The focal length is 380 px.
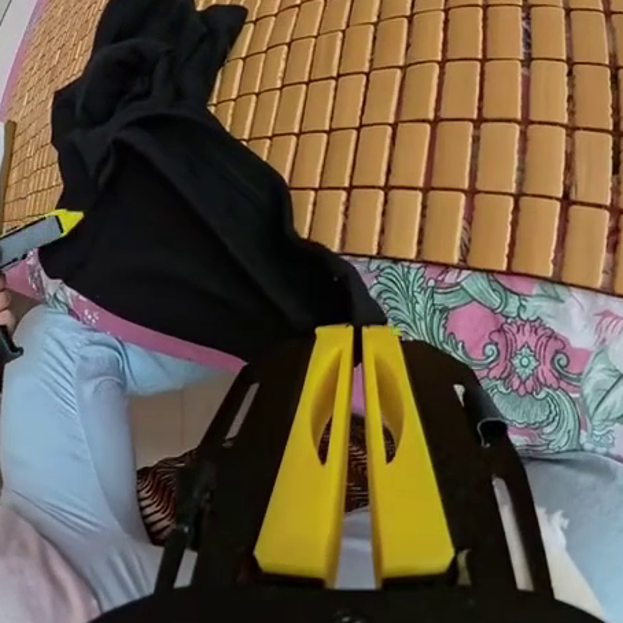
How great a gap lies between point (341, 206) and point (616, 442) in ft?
0.630

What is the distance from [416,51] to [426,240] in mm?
109

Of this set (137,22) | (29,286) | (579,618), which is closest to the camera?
(579,618)

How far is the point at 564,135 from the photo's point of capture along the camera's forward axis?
0.140m

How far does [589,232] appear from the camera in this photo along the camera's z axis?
0.137 meters

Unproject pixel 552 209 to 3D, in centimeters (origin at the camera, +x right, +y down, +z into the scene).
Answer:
(10.5, -4.7, 14.5)

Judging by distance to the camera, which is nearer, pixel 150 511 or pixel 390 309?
pixel 390 309

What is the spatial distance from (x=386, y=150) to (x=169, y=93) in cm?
18.5

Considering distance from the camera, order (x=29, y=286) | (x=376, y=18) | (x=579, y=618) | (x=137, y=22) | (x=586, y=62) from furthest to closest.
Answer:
(x=29, y=286) > (x=137, y=22) > (x=376, y=18) > (x=586, y=62) > (x=579, y=618)

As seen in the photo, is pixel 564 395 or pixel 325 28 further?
pixel 325 28

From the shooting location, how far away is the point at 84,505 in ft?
1.026

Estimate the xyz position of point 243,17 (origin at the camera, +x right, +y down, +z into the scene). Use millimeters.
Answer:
(-59, -231, 252)

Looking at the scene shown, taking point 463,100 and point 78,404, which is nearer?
point 463,100

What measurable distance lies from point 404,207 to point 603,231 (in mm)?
96

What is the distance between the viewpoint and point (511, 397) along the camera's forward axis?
0.167 metres

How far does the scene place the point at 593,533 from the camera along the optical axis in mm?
119

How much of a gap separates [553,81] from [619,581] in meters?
0.227

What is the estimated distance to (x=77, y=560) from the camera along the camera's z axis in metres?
0.257

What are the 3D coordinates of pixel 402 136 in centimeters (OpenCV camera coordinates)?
(4.6, -9.1, 18.4)

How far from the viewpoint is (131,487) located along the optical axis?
14.69 inches

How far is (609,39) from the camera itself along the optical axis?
0.401 feet

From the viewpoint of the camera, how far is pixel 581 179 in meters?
0.138
